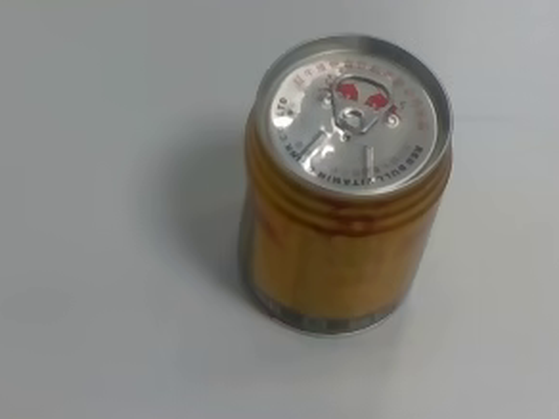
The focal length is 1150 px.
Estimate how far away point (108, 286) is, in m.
0.408
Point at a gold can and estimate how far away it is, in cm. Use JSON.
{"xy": [345, 186], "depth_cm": 33.5}
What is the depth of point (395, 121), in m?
0.350
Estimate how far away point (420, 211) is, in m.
0.347
